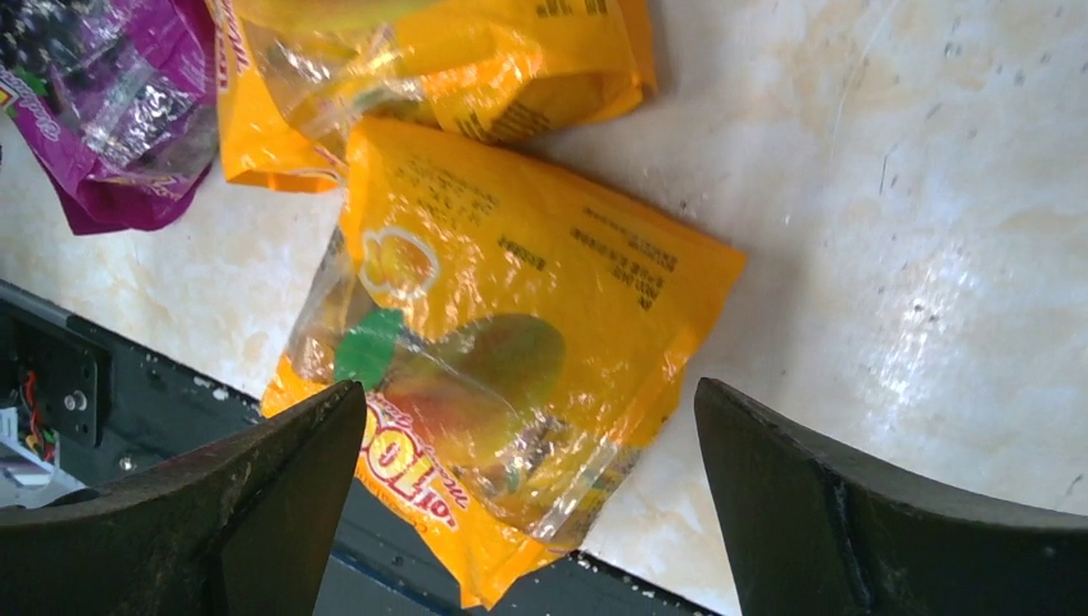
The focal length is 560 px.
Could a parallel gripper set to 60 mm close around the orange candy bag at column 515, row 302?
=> No
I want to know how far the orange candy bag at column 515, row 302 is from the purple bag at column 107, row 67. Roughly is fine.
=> Roughly 226 mm
